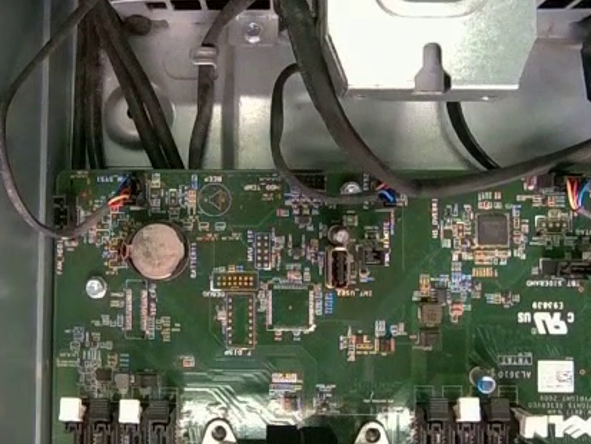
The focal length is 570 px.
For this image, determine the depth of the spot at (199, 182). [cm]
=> 20.9 cm
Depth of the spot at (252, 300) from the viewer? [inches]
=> 8.2 in
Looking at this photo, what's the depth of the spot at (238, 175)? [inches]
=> 8.3 in
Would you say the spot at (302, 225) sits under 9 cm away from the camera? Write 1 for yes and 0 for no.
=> 0
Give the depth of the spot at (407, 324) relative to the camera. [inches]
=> 8.3 in
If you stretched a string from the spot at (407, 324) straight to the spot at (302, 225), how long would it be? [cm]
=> 5.3 cm
